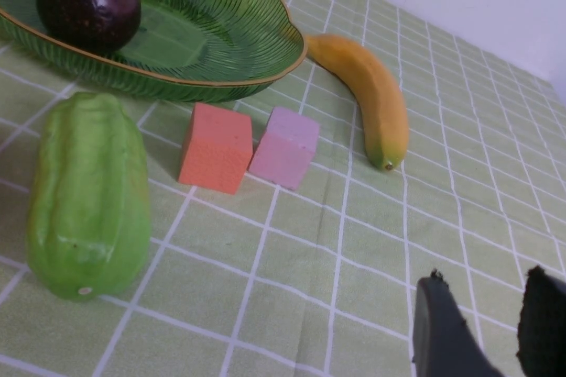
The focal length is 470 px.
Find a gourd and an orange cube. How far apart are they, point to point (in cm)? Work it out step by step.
Gourd: pixel (88, 220), depth ≈ 18.8 cm
Orange cube: pixel (218, 137), depth ≈ 26.7 cm
Gap in the image plane ≈ 5.7 cm
Depth gap = 26.7 - 18.8 = 7.9 cm
Total distance = sqrt(gap in the image plane^2 + depth gap^2) = sqrt(5.7^2 + 7.9^2) = 9.7 cm
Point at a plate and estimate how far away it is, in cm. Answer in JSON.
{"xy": [211, 48], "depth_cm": 40.4}
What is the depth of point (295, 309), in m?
0.247
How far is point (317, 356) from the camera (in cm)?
23.3
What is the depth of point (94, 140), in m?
0.215
